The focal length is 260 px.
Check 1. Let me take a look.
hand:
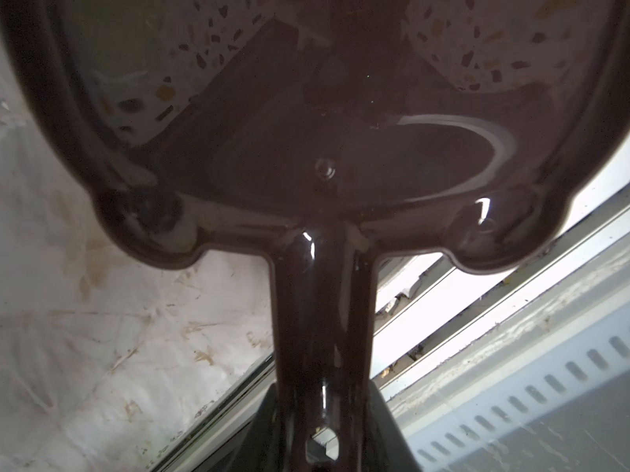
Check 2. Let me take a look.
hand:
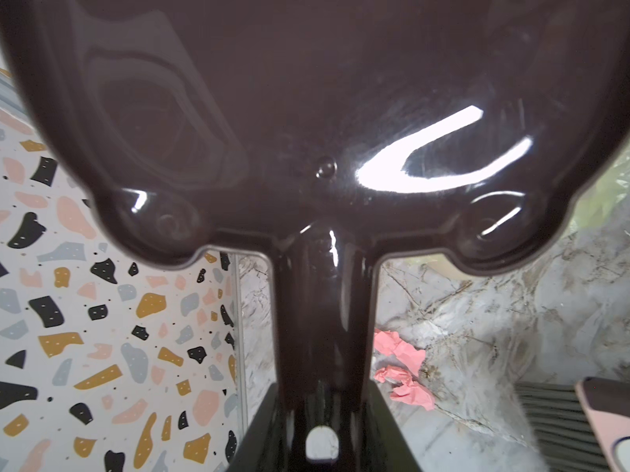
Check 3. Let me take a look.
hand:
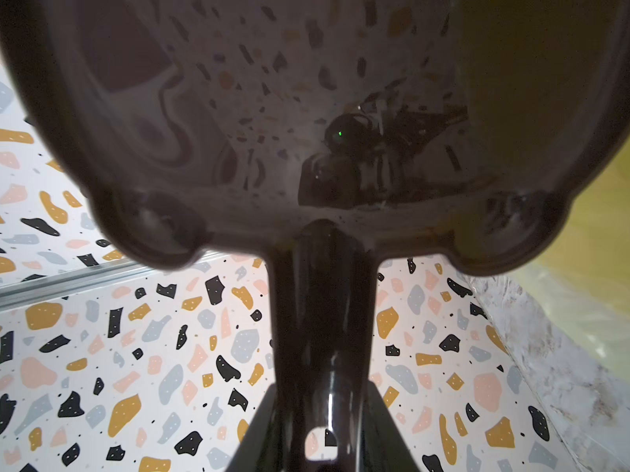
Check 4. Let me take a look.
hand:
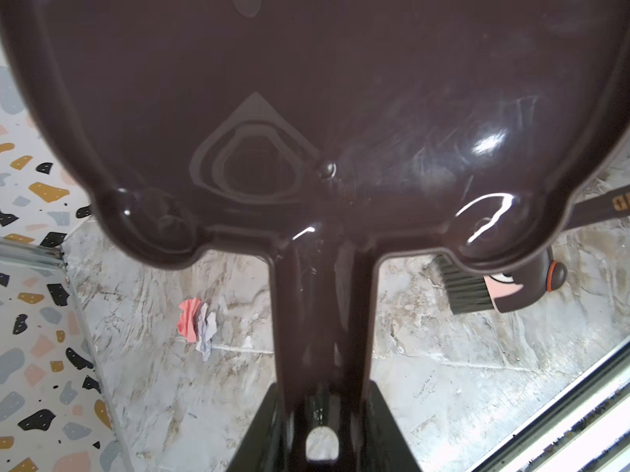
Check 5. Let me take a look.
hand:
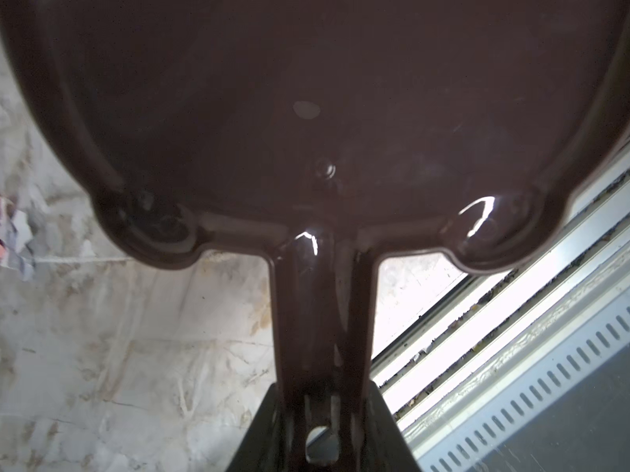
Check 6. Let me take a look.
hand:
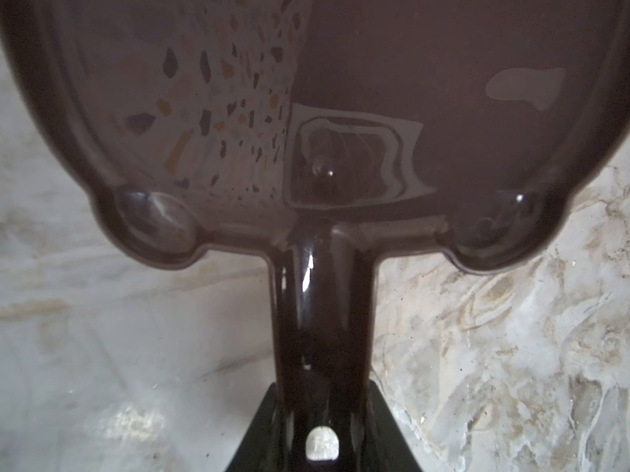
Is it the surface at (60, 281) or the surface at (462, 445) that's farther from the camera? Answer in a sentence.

I think the surface at (462, 445).

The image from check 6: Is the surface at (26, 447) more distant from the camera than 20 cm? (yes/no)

no

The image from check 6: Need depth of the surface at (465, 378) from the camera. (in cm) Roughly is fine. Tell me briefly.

About 15 cm from the camera.

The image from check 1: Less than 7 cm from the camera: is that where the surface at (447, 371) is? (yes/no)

no

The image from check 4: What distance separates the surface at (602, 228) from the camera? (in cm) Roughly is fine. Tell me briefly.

32 cm.

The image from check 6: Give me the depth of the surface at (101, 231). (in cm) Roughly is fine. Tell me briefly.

About 11 cm from the camera.

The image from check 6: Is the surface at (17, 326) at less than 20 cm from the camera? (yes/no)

yes

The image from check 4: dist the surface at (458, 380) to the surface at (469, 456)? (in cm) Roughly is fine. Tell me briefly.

Around 8 cm.

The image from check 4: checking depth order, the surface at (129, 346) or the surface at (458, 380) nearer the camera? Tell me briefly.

the surface at (458, 380)

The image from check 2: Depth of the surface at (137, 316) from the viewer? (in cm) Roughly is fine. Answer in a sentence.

The camera is 47 cm from the surface at (137, 316).

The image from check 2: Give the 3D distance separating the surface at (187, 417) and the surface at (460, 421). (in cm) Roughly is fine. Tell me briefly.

About 44 cm.

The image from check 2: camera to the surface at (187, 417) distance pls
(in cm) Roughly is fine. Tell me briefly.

Maybe 46 cm.

